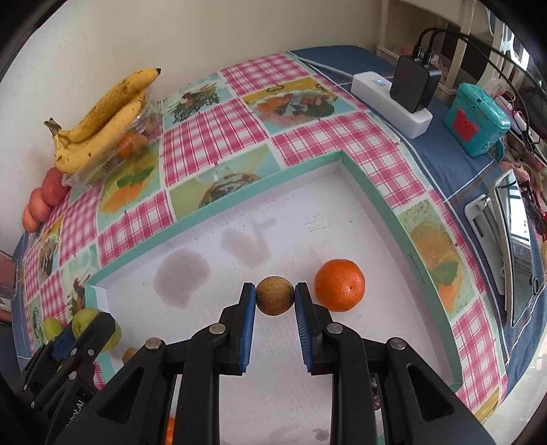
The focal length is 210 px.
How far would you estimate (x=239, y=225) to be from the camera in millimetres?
177

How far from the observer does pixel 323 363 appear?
0.062 m

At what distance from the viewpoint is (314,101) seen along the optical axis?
22.0cm

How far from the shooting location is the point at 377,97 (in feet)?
0.637

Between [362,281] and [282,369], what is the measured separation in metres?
0.087

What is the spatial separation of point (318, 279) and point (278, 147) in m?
0.134

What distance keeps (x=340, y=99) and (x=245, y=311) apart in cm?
26.1

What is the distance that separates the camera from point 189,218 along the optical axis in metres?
0.157

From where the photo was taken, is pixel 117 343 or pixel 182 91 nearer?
pixel 117 343

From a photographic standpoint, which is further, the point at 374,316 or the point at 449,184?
the point at 449,184

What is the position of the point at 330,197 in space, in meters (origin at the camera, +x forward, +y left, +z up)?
(0.174, -0.050, 0.033)

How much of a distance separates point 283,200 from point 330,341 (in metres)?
0.130

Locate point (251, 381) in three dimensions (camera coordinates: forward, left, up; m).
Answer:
(0.132, 0.017, -0.111)

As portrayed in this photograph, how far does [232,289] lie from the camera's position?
6.27 inches

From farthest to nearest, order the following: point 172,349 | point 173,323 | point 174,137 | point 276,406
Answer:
point 174,137
point 173,323
point 276,406
point 172,349

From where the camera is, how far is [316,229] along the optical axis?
0.167 m

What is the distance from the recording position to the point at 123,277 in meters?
0.175

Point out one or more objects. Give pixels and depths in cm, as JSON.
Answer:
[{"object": "orange", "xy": [339, 285], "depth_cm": 12.3}, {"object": "small brown round fruit", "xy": [275, 300], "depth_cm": 11.9}]
